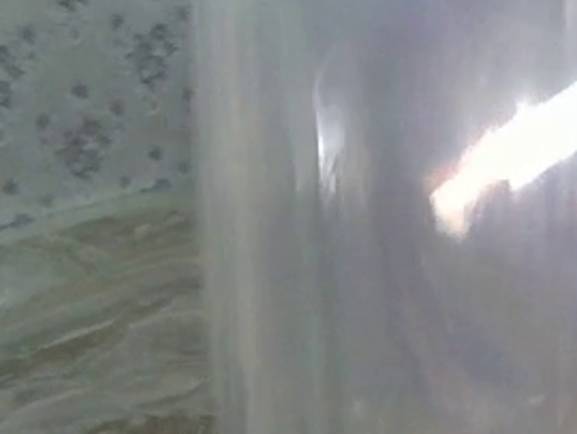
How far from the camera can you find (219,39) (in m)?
0.688

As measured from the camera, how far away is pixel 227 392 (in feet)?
1.694

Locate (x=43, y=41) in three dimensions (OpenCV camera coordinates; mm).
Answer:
(-161, -115, 611)

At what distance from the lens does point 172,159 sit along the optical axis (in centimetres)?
72.3

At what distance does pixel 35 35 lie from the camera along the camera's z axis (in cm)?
60.5

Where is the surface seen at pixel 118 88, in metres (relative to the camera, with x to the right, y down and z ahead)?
(-0.123, -0.092, 0.661)

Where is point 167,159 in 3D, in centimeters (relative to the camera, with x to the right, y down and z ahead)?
(-9.6, -4.5, 72.0)

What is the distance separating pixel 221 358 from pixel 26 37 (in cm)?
25.0

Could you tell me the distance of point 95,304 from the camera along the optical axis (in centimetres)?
57.3

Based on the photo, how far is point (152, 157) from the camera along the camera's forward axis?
0.710 meters

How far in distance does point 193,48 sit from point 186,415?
30.7 centimetres

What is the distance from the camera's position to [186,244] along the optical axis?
0.636m

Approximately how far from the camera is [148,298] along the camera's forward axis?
1.910 ft

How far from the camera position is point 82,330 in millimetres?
550

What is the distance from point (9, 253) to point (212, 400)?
194mm
